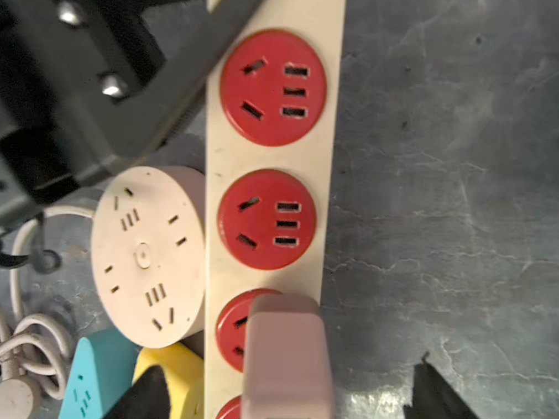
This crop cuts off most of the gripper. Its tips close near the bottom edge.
the long cream power strip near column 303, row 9 depth (from camera) ... 4.6 inches
left-right and up-down from the tool axis to the long cream power strip ... 0.2 inches to the right, 3.1 inches up
